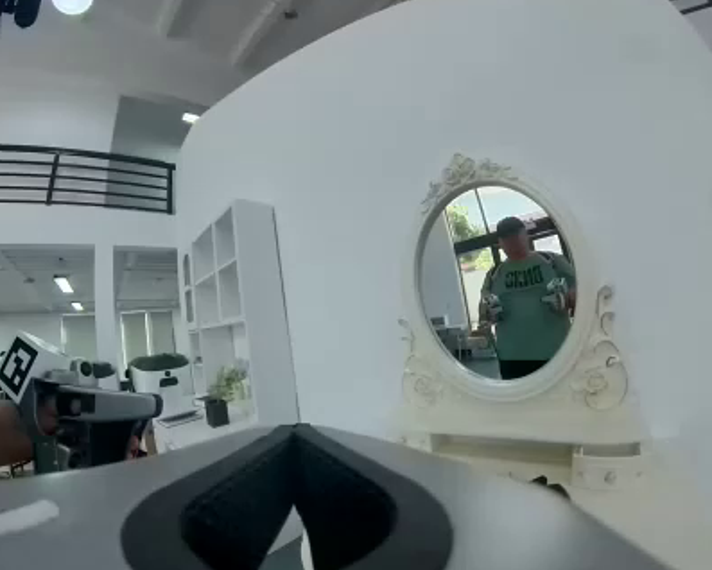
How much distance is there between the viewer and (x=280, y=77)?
4.778 ft

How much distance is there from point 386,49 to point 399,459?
137.7 cm

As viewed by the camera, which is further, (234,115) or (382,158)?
(234,115)

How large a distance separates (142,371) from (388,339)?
82.61 inches

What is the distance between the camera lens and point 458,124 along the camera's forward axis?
800 mm

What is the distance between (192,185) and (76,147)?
85.40 inches

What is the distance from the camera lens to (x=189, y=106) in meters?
3.465

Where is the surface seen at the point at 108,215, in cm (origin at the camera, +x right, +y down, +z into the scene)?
(-282.9, -85.1, 229.7)

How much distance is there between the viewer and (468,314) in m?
0.846

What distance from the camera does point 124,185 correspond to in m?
2.624

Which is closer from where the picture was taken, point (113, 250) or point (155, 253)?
point (113, 250)

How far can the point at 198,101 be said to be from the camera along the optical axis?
3.383 m

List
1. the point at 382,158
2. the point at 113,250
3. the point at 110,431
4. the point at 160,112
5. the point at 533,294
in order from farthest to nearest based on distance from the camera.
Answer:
the point at 160,112, the point at 113,250, the point at 382,158, the point at 533,294, the point at 110,431

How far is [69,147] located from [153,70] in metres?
1.820

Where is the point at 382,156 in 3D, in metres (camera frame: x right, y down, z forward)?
(0.114, -0.486, 0.996)

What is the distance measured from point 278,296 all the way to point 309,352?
1.119 feet

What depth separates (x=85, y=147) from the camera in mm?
2356

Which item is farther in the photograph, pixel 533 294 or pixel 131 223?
pixel 131 223

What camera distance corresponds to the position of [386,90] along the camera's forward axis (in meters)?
0.970

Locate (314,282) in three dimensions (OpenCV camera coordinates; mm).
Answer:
(-190, -13, 1256)

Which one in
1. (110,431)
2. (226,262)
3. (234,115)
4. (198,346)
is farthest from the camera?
(234,115)

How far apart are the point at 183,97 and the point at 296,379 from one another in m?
4.609

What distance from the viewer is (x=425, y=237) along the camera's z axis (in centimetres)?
90.6
